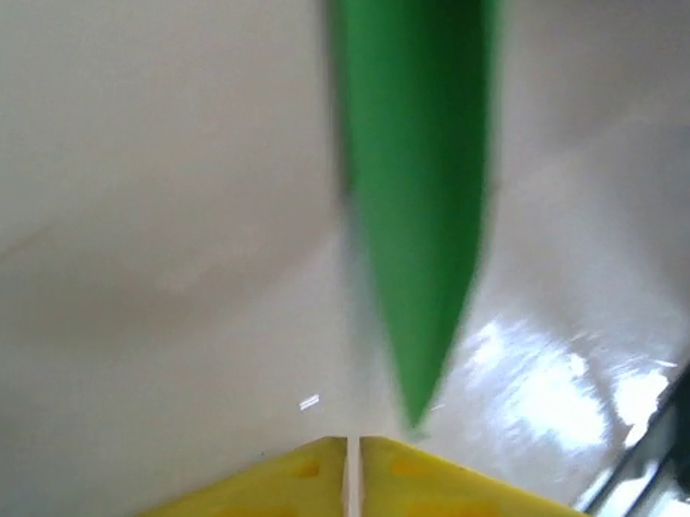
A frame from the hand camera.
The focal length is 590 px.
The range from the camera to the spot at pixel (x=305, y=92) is 90 mm.
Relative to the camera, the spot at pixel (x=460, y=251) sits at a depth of 117 mm.
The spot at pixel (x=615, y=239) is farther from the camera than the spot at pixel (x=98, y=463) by 92 mm.
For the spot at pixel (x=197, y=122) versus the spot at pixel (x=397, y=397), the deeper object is the spot at pixel (x=397, y=397).
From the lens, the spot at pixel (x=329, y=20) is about 90 mm away.
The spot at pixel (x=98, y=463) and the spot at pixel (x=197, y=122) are 48 mm apart.
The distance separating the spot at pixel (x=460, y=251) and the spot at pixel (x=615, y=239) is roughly 79 mm.
